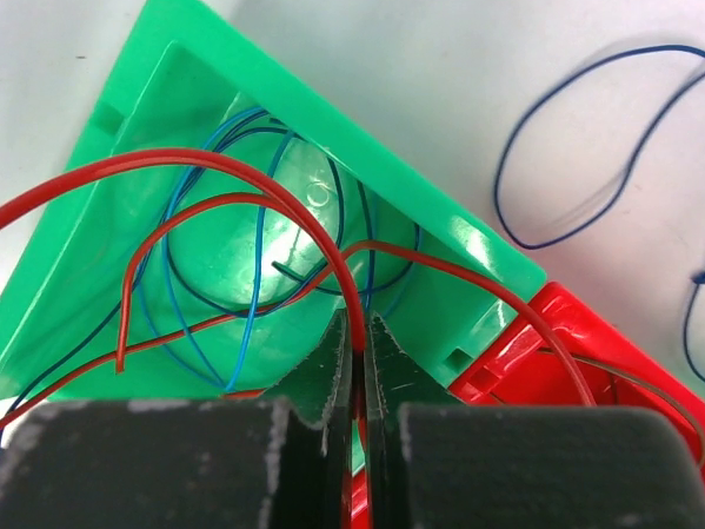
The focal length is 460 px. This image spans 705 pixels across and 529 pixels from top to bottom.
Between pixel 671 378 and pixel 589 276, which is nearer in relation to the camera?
pixel 671 378

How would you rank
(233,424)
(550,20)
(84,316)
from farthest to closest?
1. (84,316)
2. (550,20)
3. (233,424)

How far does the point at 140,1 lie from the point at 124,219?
8.1 cm

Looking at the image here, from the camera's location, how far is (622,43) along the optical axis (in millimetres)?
168

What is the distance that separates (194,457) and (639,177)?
20.8 cm

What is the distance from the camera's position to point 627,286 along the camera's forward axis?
8.07 inches

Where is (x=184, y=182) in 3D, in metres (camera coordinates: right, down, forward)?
(-0.068, -0.034, 0.186)

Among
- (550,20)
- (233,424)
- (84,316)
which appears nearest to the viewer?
(233,424)

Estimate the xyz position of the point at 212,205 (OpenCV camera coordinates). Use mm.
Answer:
(-52, -22, 173)

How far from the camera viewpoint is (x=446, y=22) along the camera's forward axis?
16.8 cm

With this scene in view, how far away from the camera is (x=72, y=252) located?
140 millimetres

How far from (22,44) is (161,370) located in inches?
5.74

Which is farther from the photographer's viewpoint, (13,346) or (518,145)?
(518,145)

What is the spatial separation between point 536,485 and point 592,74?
0.607 ft

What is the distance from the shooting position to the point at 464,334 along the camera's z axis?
133 mm

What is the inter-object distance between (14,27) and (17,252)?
94 mm

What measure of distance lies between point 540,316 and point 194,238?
145 mm

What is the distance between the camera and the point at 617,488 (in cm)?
3.0

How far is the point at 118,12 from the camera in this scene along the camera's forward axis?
6.75 inches

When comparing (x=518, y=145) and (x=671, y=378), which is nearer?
(x=671, y=378)

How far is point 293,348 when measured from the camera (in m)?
0.220

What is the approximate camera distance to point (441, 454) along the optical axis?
3.2cm

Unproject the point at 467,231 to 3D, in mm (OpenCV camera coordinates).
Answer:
(30, -9, 120)
